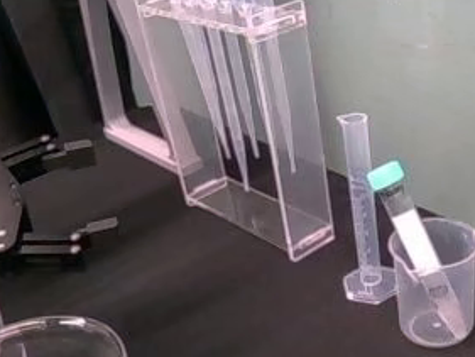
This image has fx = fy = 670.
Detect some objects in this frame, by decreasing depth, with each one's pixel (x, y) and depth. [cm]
plastic test tube: [371, 283]; 48.8 cm
plastic test tube: [387, 181]; 40.4 cm

